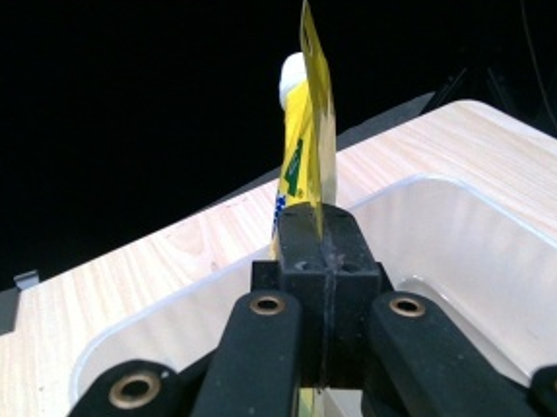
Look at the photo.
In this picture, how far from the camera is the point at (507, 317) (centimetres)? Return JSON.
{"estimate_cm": 26.0}
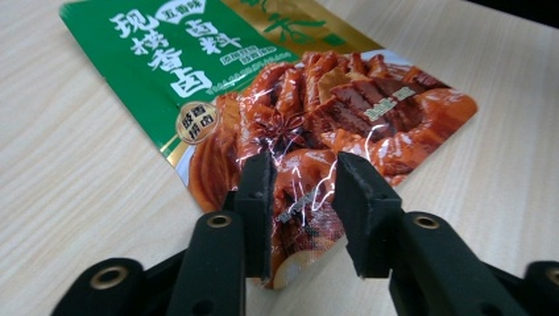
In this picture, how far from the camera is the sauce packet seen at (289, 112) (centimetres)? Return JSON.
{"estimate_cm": 15.6}
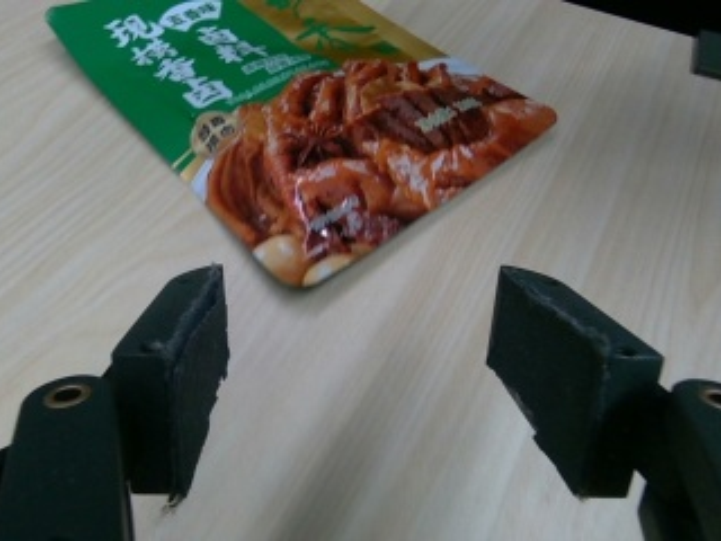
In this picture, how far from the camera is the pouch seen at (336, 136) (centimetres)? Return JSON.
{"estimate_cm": 21.7}
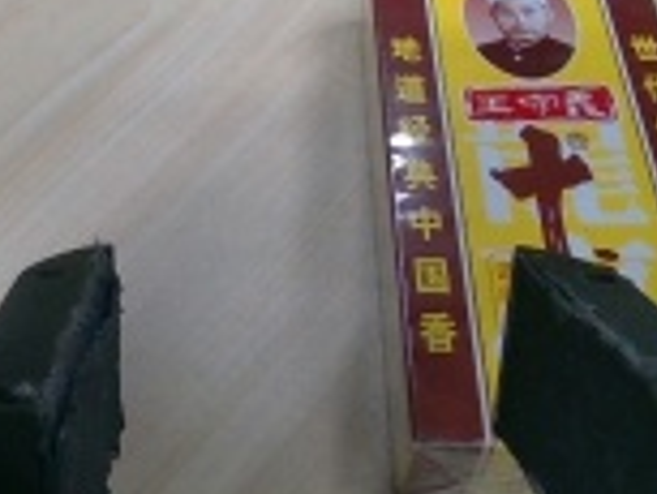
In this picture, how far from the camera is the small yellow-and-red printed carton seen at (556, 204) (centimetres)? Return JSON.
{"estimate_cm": 16.7}
